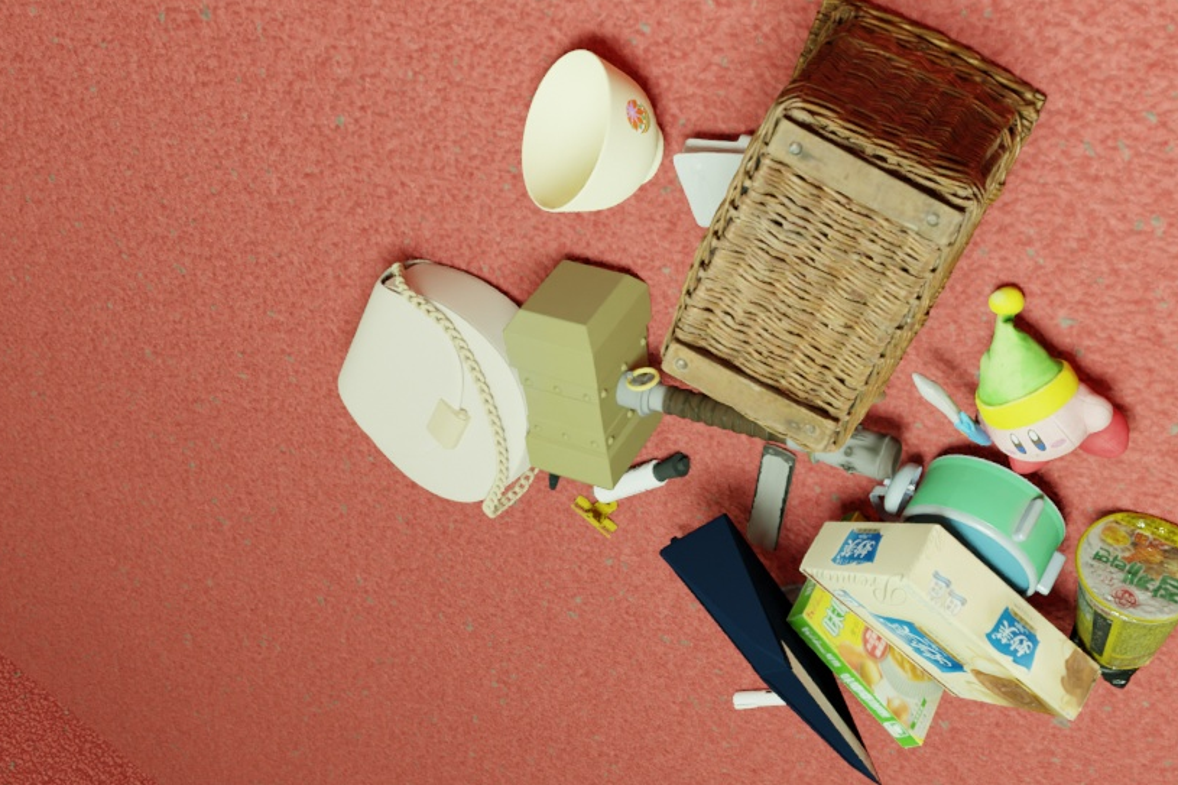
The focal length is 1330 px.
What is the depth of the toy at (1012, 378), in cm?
97.6
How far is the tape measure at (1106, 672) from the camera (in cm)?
112.7
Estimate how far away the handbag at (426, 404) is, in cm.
124.9
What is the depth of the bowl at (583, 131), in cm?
98.6
